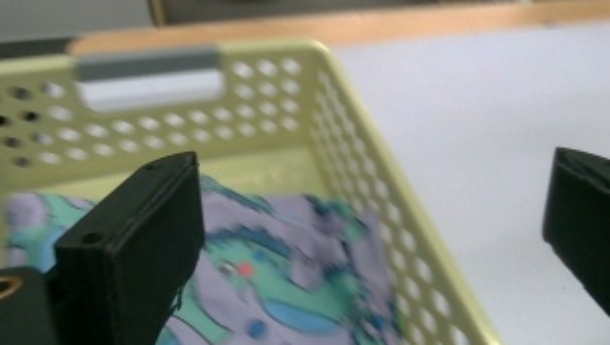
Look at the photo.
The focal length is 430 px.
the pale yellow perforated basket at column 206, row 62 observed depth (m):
0.255
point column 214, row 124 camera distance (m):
0.286
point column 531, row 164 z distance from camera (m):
0.322
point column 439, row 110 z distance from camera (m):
0.358
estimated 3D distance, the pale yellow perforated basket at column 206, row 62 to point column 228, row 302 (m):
0.135
